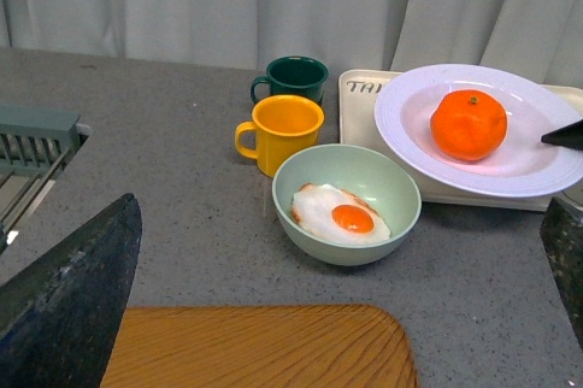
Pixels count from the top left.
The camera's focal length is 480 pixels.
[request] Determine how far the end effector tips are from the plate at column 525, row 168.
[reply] 41.2 centimetres.
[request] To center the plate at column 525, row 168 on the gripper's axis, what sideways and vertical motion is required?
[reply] Right 21.1 centimetres and down 19.7 centimetres.
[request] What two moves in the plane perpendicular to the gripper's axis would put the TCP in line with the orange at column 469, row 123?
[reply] Right 16.1 centimetres and down 16.6 centimetres.
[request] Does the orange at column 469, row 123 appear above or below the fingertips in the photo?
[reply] Above.
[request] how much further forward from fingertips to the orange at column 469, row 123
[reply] 32.4 centimetres.
